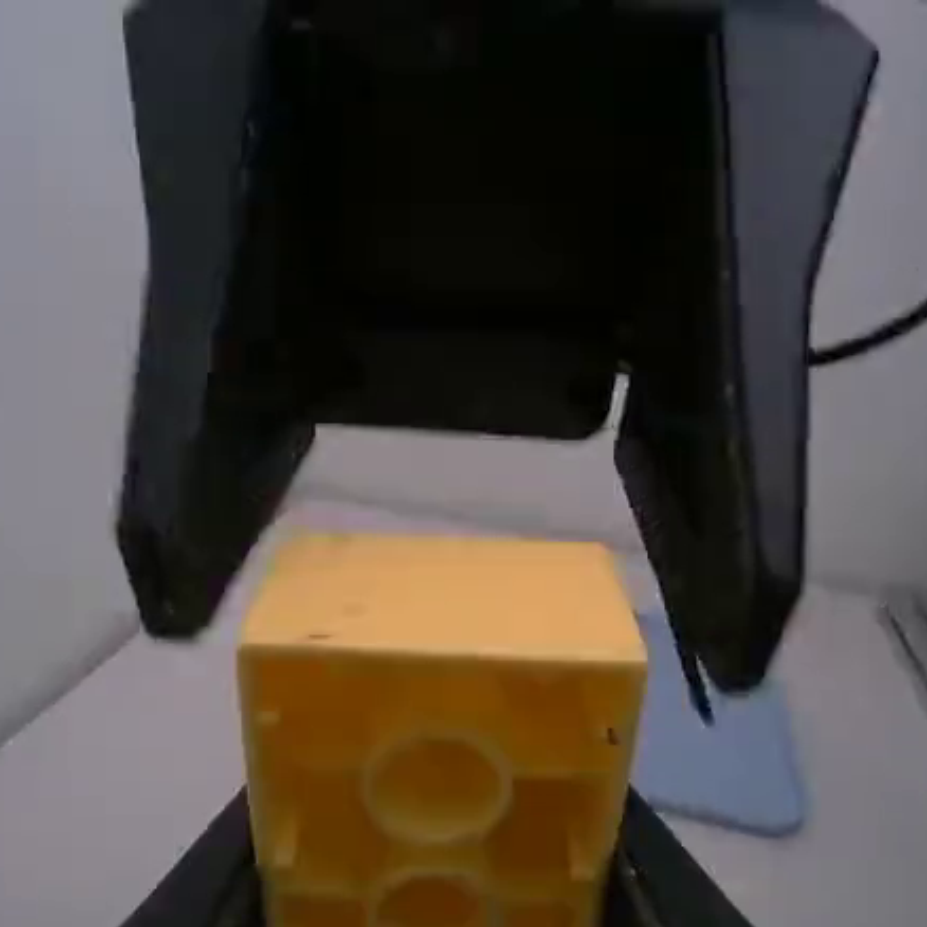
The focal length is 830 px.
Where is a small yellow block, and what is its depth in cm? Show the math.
Location: (441, 686)
Opposite edges: (248, 775), (627, 775)
Apparent span = 627 − 248 = 379 px
Actual span ≈ 3.2 cm
Distance = focal length × actual span ÷ apparent span = 830 × 3.2 ÷ 379 = 7.0 cm
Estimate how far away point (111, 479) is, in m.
0.68
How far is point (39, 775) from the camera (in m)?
0.55
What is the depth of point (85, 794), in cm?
53.3
